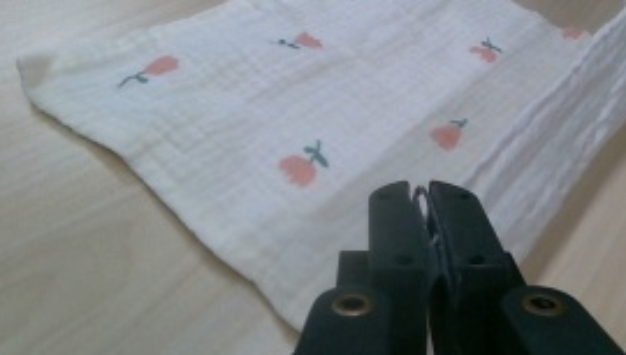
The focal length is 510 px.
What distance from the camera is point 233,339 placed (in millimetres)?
172

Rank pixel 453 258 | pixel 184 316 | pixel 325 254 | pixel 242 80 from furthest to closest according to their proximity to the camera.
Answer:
1. pixel 242 80
2. pixel 325 254
3. pixel 184 316
4. pixel 453 258

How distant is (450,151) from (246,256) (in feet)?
0.369

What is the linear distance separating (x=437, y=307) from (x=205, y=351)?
10.8 cm

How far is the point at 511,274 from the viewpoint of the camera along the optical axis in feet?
0.244

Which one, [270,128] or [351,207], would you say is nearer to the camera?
[351,207]

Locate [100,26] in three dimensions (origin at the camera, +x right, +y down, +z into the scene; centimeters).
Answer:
(-11.0, -7.9, 27.9)

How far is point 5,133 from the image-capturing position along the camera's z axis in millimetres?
224

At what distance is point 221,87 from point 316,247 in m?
0.103

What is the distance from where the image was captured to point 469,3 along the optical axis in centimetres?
34.1

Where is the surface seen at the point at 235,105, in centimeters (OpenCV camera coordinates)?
(-3.6, -3.4, 24.8)

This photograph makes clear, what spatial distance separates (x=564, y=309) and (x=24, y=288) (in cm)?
17.4

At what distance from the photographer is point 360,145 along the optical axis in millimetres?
239

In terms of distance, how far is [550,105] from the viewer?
19.4 centimetres

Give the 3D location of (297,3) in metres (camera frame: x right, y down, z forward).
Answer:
(-0.008, -0.107, 0.316)

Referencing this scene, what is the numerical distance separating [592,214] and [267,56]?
183 mm

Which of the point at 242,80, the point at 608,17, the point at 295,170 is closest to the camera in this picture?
the point at 295,170

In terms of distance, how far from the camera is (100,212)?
0.202m

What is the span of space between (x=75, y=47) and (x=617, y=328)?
280 millimetres

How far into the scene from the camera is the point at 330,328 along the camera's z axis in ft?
0.219

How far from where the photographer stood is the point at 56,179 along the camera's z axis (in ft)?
0.689

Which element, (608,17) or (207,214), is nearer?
(207,214)

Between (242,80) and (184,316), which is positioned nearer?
(184,316)
